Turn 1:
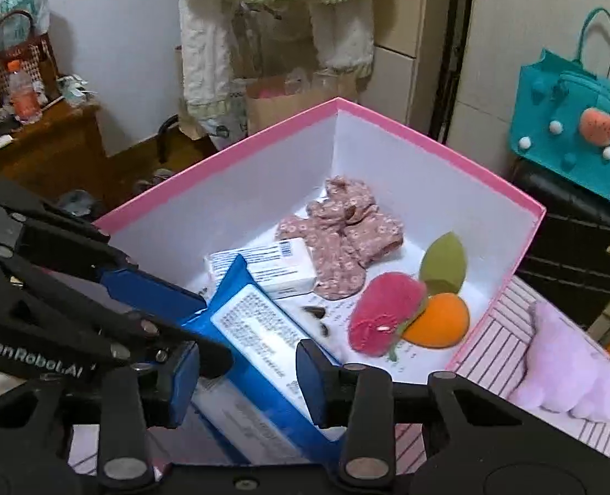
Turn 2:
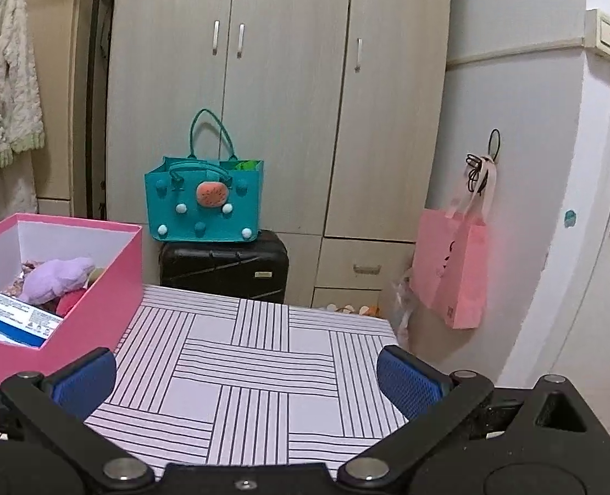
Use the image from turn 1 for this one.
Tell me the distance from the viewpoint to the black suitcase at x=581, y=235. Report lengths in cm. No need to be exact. 70 cm
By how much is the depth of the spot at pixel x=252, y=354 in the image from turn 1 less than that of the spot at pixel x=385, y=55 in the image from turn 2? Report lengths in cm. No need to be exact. 96 cm
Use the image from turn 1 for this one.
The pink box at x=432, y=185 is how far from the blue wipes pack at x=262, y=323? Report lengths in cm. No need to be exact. 20 cm
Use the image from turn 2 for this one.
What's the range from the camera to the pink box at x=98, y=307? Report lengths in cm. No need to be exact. 35 cm
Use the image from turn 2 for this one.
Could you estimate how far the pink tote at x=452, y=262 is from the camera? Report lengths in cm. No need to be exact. 101 cm
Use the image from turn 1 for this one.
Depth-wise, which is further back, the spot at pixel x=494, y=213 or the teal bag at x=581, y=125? the teal bag at x=581, y=125
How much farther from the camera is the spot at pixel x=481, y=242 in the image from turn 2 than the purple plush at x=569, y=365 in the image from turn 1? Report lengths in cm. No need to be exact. 67 cm
